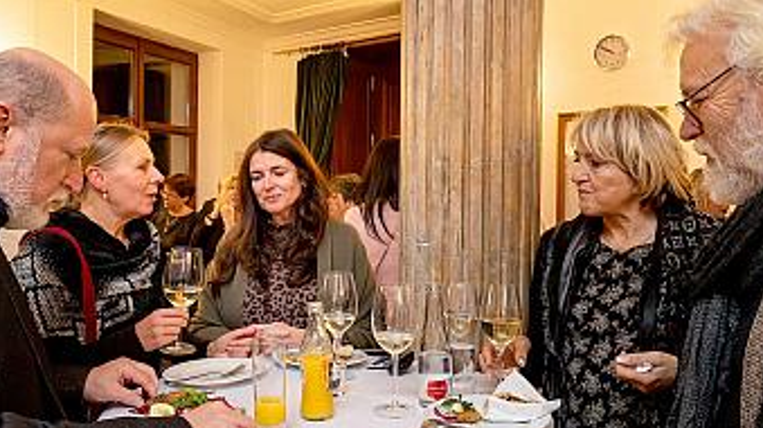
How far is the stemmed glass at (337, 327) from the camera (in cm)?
157.6
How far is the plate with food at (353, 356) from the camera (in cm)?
178.4
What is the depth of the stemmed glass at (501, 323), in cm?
150.1
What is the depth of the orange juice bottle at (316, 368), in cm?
135.8
